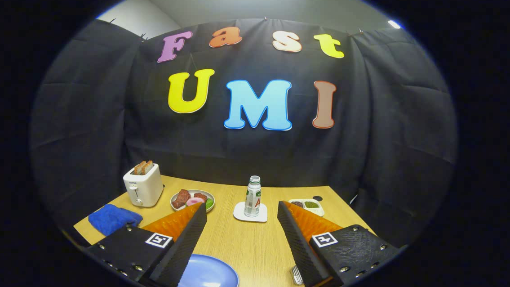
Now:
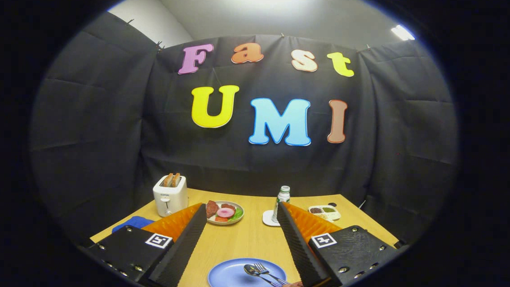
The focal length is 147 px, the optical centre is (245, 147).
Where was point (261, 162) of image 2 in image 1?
[237, 149]
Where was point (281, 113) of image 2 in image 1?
[258, 95]
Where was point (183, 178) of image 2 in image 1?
[155, 165]
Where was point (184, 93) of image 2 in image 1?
[162, 81]
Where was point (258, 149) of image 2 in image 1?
[234, 134]
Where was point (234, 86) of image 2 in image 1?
[210, 69]
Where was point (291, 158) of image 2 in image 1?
[271, 144]
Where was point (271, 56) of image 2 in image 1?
[250, 38]
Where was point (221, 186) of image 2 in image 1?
[198, 174]
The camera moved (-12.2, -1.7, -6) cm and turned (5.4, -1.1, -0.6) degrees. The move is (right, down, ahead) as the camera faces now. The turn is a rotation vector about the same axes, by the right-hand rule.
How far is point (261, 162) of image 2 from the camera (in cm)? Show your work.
In image 1: (237, 149)
Lens distortion: small
With the camera's turn undone = (237, 149) rotated by (-5.4, 1.1, 0.6) degrees = (240, 163)
Disparity in x = 240 - 261 = -21 px
Pixels from centre = 240 - 245 = -5 px
Depth = (focal length * move right - pixels from centre * move ahead) / disparity = (147 * (-12.2) - (-5) * (-6)) / (-21) = (-1793.4 - 30) / (-21) = -1823.4 / (-21) = 86.8 cm
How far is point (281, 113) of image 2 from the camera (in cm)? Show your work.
In image 1: (258, 95)
Lens distortion: too large to triangulate
Depth by eye ~ 83.1 cm
